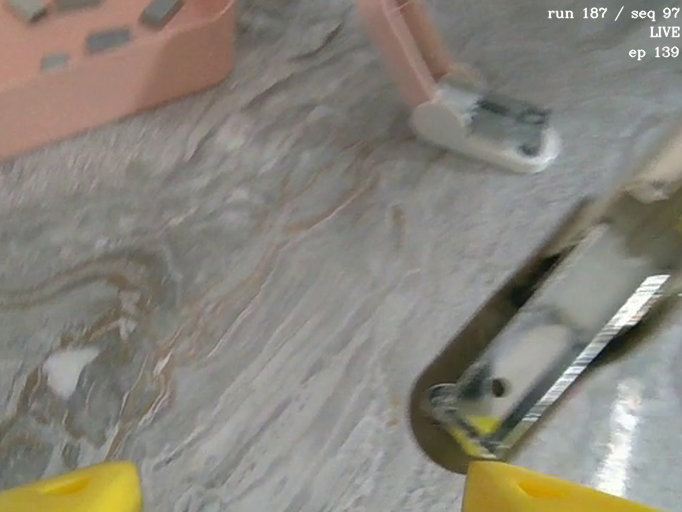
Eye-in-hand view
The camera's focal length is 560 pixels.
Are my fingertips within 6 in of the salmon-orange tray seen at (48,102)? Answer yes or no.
no
